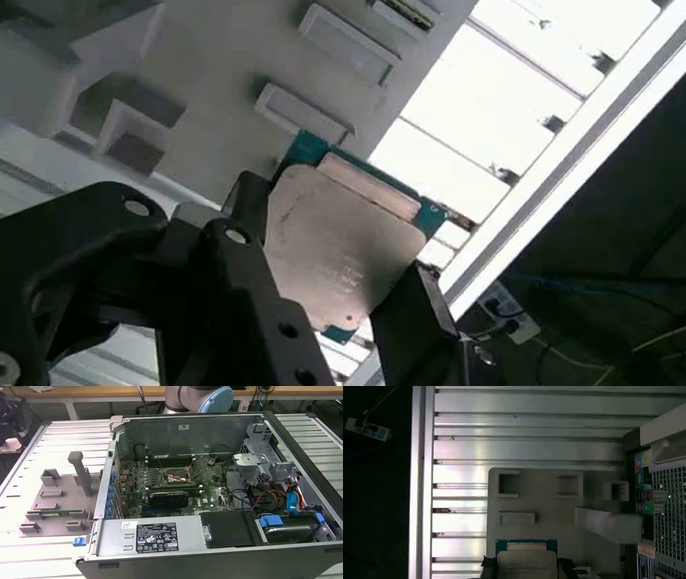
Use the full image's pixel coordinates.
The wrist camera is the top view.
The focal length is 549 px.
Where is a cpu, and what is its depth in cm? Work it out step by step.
Pixel: (344, 248)
Edges: (270, 188), (394, 282)
Apparent size = sqrt((394 - 270)**2 + (282 - 188)**2) = 156 px
Physical size ~ 4.4 cm
Depth = focal length * physical size / apparent size = 549 * 4.4 / 156 = 15.5 cm
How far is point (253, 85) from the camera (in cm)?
31.2
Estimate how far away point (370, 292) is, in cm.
15.6
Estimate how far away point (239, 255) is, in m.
0.10
